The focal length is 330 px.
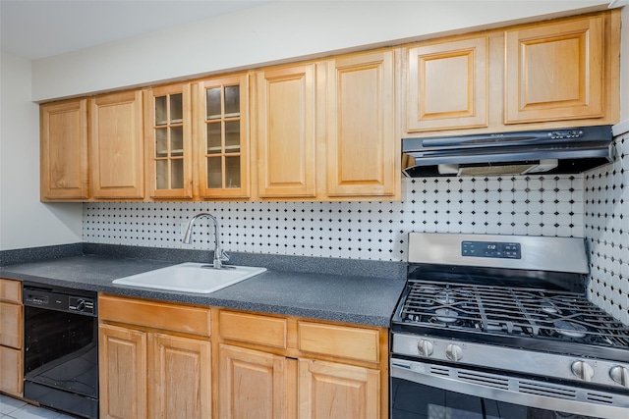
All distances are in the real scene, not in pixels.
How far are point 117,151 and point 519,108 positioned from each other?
2.31 meters

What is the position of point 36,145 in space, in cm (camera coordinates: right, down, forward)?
(-208, -48, 248)

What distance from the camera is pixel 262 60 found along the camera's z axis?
69.1 inches

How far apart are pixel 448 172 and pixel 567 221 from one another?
62 cm

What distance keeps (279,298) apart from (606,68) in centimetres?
162

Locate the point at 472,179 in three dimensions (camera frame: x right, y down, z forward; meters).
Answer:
(0.83, -0.16, 1.74)

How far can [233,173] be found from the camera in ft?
6.22

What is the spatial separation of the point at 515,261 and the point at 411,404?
2.91ft

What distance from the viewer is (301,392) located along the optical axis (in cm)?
139

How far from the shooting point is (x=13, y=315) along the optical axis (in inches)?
81.7

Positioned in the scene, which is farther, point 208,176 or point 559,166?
point 208,176

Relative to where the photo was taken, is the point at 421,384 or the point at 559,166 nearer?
the point at 421,384

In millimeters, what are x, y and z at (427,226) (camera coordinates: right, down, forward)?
(618, 92, 1821)

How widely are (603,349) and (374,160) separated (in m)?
1.07

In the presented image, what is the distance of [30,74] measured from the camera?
2434mm

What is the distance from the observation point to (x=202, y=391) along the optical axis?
1561mm

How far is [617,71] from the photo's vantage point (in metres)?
1.27

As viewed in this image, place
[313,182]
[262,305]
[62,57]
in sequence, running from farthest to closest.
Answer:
[62,57], [313,182], [262,305]

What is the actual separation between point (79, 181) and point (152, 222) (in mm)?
552

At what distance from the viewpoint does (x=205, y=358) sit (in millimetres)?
1553

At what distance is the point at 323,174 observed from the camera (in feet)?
5.56

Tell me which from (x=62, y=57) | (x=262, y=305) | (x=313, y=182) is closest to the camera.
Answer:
(x=262, y=305)

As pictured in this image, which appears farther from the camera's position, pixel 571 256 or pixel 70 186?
pixel 70 186
